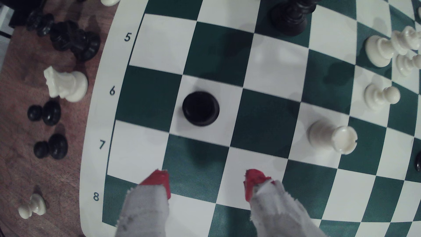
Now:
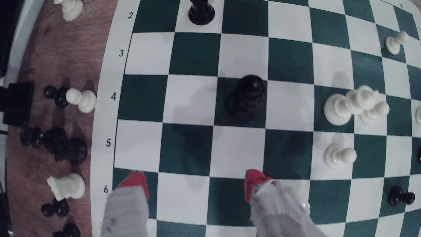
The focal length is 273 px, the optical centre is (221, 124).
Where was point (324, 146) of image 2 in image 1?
[364, 85]
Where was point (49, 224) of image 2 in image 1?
[32, 136]
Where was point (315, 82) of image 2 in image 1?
[359, 21]
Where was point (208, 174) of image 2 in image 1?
[240, 86]
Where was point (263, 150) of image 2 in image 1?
[304, 71]
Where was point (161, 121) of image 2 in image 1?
[196, 20]
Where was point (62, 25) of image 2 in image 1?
out of view
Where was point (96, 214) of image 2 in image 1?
[94, 122]
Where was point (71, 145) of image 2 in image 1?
[83, 35]
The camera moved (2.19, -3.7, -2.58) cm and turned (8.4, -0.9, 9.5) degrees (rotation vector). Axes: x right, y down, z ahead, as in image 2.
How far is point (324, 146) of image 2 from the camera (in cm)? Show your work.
In image 1: (364, 85)
Lens distortion: too large to triangulate
Estimated depth ≈ 19.4 cm
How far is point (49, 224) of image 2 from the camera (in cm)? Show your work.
In image 1: (32, 136)
Lens distortion: too large to triangulate
Estimated depth ≈ 18.5 cm
